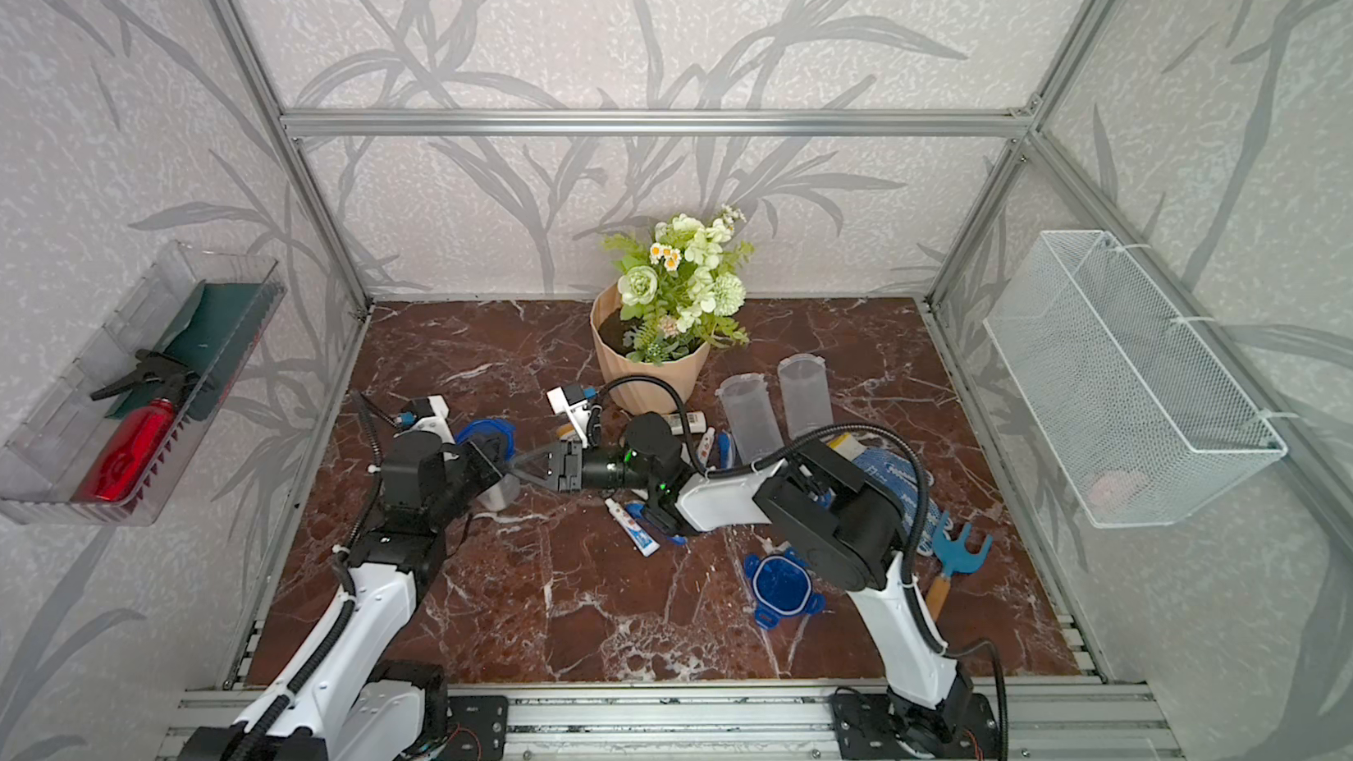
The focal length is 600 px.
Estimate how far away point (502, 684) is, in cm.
79.0
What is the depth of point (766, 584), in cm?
86.9
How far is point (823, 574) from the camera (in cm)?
57.5
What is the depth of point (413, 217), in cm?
112.3
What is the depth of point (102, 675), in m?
0.67
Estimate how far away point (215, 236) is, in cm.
84.6
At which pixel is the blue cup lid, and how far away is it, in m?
(782, 584), 0.865 m
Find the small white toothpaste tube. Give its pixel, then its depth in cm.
(649, 547), 90.0 cm
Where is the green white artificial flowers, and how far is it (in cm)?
(678, 293), 85.9 cm
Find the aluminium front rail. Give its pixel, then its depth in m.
(534, 731), 0.761 m
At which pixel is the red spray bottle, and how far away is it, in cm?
(125, 465), 59.0 cm
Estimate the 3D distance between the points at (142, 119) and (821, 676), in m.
1.09
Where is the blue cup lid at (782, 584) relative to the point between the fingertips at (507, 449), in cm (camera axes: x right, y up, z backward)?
39.1, -19.5, -1.4
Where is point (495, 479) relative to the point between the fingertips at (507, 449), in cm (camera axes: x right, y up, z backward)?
0.6, -2.0, 10.8
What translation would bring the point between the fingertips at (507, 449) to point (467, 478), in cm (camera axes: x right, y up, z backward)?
-2.6, -1.6, 11.7
